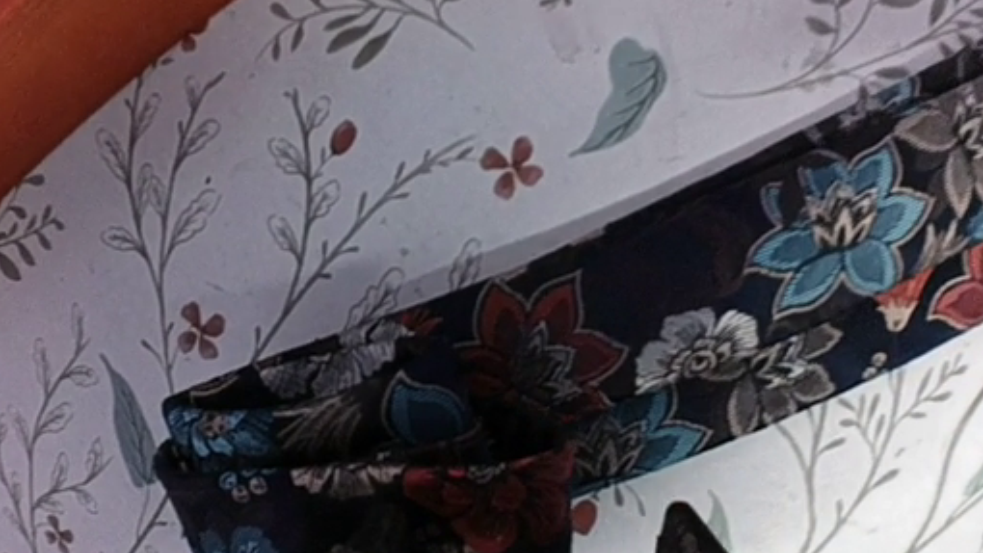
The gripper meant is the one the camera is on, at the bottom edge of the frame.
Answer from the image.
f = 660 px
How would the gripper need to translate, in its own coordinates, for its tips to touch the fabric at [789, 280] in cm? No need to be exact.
The move is 5 cm right, 2 cm up and 4 cm forward.

